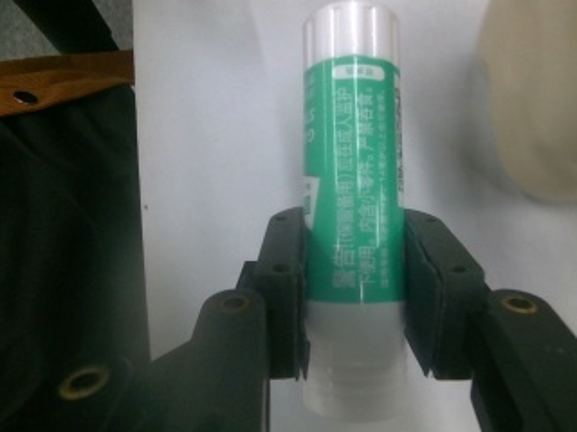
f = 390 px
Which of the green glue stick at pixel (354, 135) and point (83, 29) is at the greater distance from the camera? Point (83, 29)
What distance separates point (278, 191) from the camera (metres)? 0.162 metres
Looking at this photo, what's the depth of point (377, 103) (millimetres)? 77 millimetres
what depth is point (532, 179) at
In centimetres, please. 12.3 centimetres
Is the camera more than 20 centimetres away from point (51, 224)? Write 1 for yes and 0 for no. 1
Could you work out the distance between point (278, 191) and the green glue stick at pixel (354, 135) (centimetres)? 8.7 centimetres
